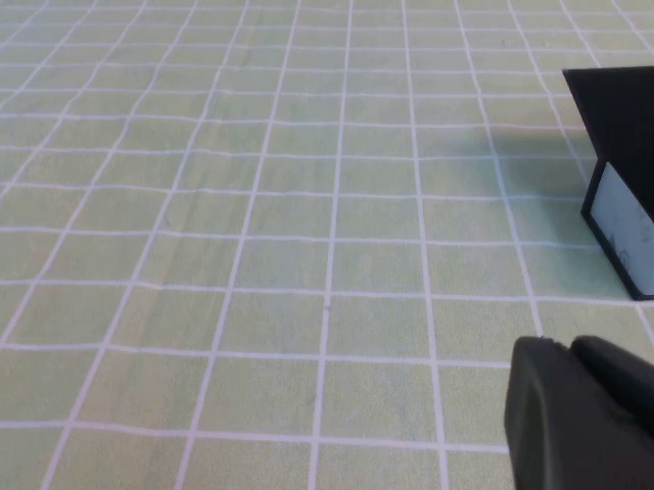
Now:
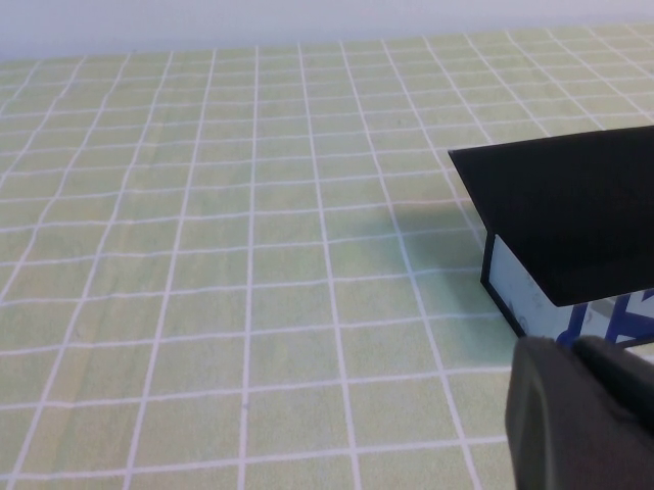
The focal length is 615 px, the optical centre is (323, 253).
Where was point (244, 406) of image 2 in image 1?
[326, 308]
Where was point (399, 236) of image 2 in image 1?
[495, 159]
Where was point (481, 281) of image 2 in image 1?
[582, 212]
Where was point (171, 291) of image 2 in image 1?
[257, 192]
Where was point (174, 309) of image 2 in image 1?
[260, 209]
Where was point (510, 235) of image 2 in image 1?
[623, 164]
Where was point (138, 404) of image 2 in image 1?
[223, 294]
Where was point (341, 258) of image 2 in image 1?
[432, 176]
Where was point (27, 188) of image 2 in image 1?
[120, 79]
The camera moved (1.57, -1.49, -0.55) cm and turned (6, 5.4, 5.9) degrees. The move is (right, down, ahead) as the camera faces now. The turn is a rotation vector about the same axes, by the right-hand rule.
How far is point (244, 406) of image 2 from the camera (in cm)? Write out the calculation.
Match in image 1: (326, 308)
Lens distortion: small
Corrected for the turn = (326, 308) rotated by (-6, -5.4, -5.9) degrees = (277, 376)
Parallax in x = 277 - 244 = 33 px
Pixels from centre = 277 - 323 = -46 px
Depth = (focal length · move right - pixels from centre · move ahead) / parallax = (615 · 1.57 - (-46) · (-0.55)) / 33 = (965.55 - 25.3) / 33 = 940.25 / 33 = 28.5 cm
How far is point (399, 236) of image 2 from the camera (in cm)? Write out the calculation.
Match in image 1: (495, 159)
Lens distortion: small
Corrected for the turn = (495, 159) rotated by (-6, -5.4, -5.9) degrees = (425, 212)
Parallax in x = 425 - 399 = 26 px
Pixels from centre = 425 - 323 = 102 px
Depth = (focal length · move right - pixels from centre · move ahead) / parallax = (615 · 1.57 - 102 · (-0.55)) / 26 = (965.55 - (-56.1)) / 26 = 1021.65 / 26 = 39.3 cm
